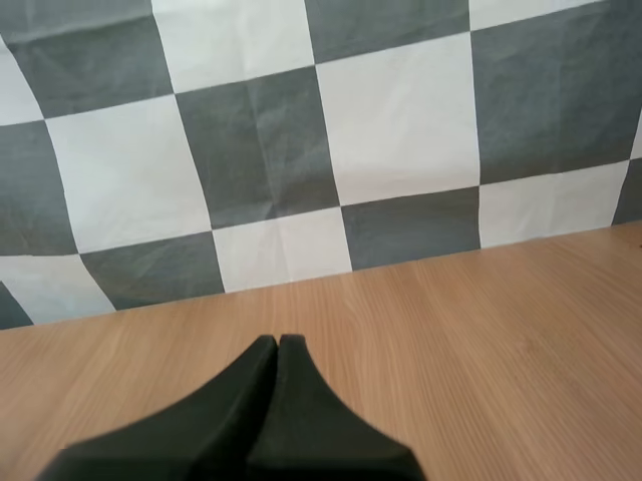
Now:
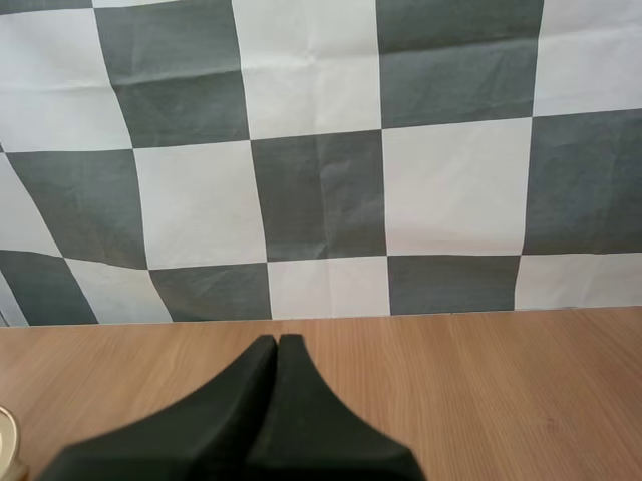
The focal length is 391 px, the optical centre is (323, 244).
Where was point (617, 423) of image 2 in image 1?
[599, 334]
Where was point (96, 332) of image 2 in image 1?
[27, 333]
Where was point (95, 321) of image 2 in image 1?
[30, 322]
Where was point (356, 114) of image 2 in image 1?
[285, 51]
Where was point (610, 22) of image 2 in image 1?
out of view
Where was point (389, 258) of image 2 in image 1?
[343, 208]
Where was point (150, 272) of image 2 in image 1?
[82, 256]
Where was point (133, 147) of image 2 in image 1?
[45, 117]
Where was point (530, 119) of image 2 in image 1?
[468, 34]
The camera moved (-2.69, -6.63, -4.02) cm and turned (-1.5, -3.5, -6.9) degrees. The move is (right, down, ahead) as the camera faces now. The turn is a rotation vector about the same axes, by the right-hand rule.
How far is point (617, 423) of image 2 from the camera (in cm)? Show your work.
Same point in image 1: (599, 334)
Lens distortion: small
Corrected for the turn = (599, 334) rotated by (1.5, 3.5, 6.9) degrees = (621, 362)
Parallax in y = 362 - 423 = -61 px
Pixels from centre = 362 - 244 = 118 px
Depth = (focal length × move down - pixels from centre × move ahead) / parallax = (391 × (-6.63) - 118 × (-4.02)) / (-61) = (-2592.33 - (-474.36)) / (-61) = -2117.97 / (-61) = 34.7 cm
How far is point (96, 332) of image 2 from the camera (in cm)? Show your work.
Same point in image 1: (27, 333)
Lens distortion: small
Corrected for the turn = (27, 333) rotated by (1.5, 3.5, 6.9) degrees = (57, 286)
Parallax in y = 286 - 332 = -46 px
Pixels from centre = 286 - 244 = 42 px
Depth = (focal length × move down - pixels from centre × move ahead) / parallax = (391 × (-6.63) - 42 × (-4.02)) / (-46) = (-2592.33 - (-168.84)) / (-46) = -2423.49 / (-46) = 52.7 cm
